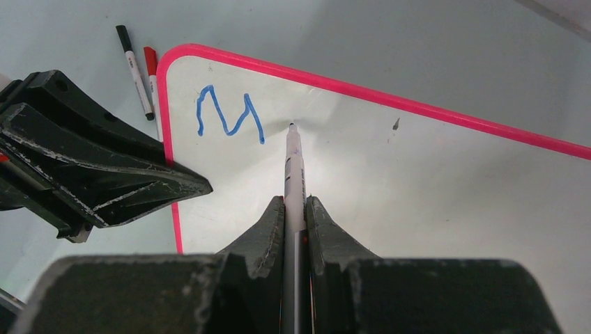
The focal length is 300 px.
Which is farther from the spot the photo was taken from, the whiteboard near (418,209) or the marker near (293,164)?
the whiteboard
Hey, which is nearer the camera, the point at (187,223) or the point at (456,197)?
the point at (456,197)
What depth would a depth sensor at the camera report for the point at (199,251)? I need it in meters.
0.29 metres
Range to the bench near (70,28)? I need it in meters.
0.41 metres
